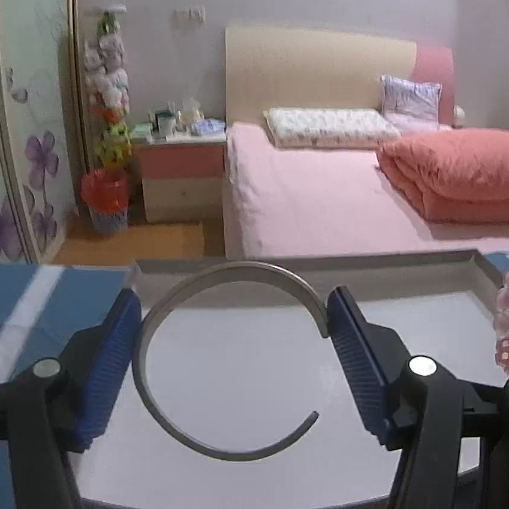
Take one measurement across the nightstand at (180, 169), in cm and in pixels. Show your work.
Real size ≈ 47.2 cm
Endpoints: (179, 133), (182, 221)
Apparent size = √((182 - 179)² + (221 - 133)²) = 88 px
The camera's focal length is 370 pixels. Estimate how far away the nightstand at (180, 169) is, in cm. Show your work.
Depth = focal length · real size / apparent size = 370 · 47.2 / 88 = 198.5 cm
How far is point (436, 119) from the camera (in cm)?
195.0
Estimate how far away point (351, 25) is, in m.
1.930
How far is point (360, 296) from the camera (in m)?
0.298
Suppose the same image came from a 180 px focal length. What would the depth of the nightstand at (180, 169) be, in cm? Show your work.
Depth = focal length · real size / apparent size = 180 · 47.2 / 88 = 96.5 cm
